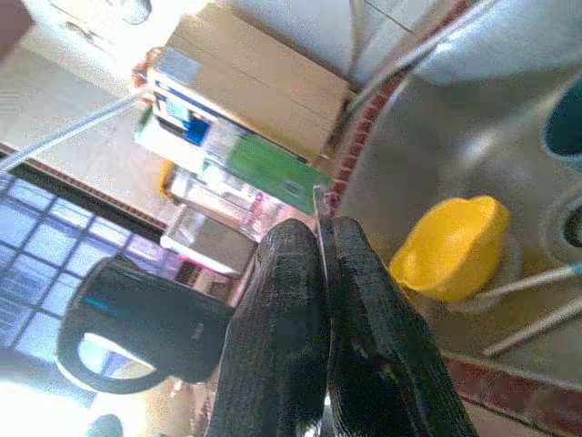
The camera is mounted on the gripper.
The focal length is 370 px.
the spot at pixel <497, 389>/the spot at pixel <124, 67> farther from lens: The spot at pixel <124, 67>.
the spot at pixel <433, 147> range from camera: 46.5 cm.
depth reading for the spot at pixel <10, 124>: 103.5 cm.
